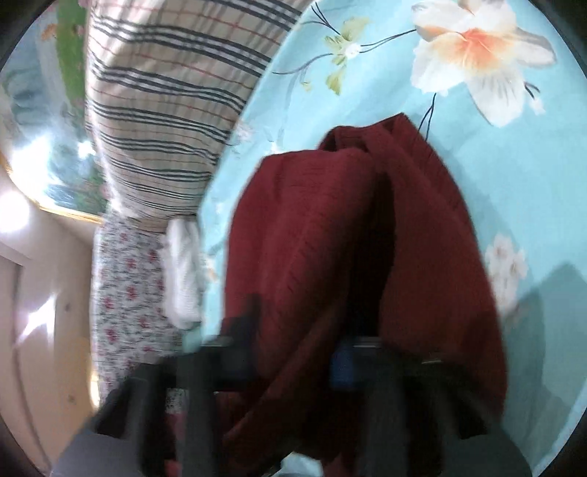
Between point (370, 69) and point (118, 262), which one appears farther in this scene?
point (118, 262)

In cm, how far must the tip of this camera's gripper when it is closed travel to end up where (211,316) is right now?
43.6

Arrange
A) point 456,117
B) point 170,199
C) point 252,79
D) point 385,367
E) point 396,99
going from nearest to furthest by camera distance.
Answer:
point 385,367
point 456,117
point 396,99
point 252,79
point 170,199

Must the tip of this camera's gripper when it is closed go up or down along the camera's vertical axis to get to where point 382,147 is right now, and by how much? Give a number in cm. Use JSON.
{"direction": "up", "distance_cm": 8.8}

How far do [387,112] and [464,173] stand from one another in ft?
0.24

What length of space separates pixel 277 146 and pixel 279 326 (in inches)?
9.00

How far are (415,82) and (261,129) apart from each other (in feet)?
0.74

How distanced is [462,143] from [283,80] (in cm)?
21.6

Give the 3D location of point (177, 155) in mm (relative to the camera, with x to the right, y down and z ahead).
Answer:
(-228, -174, 393)

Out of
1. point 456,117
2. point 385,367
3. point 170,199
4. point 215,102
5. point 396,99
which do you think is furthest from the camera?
point 170,199

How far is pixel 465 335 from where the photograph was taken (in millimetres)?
65

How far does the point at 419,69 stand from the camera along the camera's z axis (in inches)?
3.69

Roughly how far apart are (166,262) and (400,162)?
0.86 meters

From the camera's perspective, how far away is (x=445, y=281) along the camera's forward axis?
7.8 centimetres

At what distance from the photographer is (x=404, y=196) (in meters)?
0.10

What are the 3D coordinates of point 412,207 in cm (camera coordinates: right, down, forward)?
(5.7, -1.6, 9.4)

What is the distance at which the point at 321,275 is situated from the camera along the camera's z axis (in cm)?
7.9

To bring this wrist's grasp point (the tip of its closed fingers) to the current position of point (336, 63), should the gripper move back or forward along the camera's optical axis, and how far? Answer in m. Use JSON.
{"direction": "forward", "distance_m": 0.027}

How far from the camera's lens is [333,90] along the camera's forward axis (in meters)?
0.17

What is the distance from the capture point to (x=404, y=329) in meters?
0.09

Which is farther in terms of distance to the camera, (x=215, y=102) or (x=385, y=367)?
(x=215, y=102)

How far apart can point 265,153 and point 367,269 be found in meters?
0.23

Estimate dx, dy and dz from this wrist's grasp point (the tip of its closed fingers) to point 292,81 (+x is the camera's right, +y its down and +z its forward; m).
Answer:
(0.001, -0.218, 0.080)

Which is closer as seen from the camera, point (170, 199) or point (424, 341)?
point (424, 341)

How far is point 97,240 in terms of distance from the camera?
0.67m

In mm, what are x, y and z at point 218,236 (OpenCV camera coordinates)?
(-147, -10, 447)

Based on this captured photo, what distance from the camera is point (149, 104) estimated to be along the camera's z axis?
26.1cm
